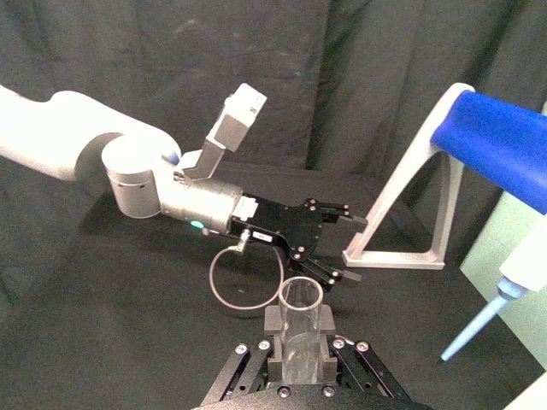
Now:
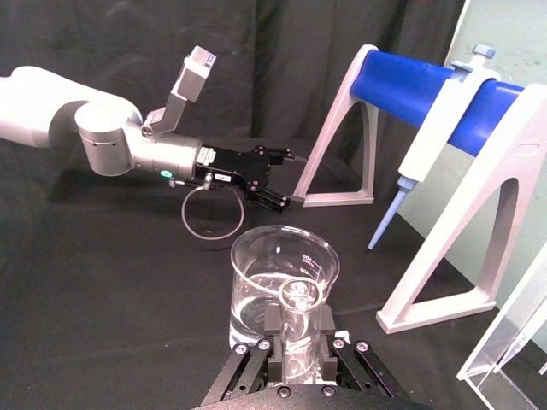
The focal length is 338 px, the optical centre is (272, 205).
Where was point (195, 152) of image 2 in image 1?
[233, 203]
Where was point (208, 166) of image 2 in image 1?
[246, 221]
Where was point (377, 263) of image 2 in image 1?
[446, 362]
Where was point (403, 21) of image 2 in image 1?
[500, 51]
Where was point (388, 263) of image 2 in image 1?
[462, 364]
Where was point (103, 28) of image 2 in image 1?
[163, 48]
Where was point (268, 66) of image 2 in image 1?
[333, 94]
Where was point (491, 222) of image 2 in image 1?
out of view
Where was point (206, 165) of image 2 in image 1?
[244, 220]
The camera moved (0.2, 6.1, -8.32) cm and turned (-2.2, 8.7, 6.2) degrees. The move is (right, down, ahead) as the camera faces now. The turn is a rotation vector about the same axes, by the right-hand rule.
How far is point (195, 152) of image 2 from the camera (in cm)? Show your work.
Match in image 1: (233, 203)
Lens distortion: small
With the camera's turn undone = (233, 203) rotated by (2.2, -8.7, -6.2) degrees = (179, 197)
Shift in y = 197 - 152 = 45 px
Pixels from centre = 197 - 205 = -8 px
Depth = (focal length * move down - pixels from centre * move ahead) / shift = (338 * 6.1 - (-8) * (-8.32)) / 45 = (2061.8 - 66.56) / 45 = 1995.24 / 45 = 44.3 cm
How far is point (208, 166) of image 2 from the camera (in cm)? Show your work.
Match in image 1: (246, 221)
Lens distortion: small
With the camera's turn undone = (246, 221) rotated by (2.2, -8.7, -6.2) degrees = (195, 214)
Shift in y = 214 - 166 = 48 px
Pixels from centre = 214 - 205 = 9 px
Depth = (focal length * move down - pixels from centre * move ahead) / shift = (338 * 6.1 - 9 * (-8.32)) / 48 = (2061.8 - (-74.88)) / 48 = 2136.68 / 48 = 44.5 cm
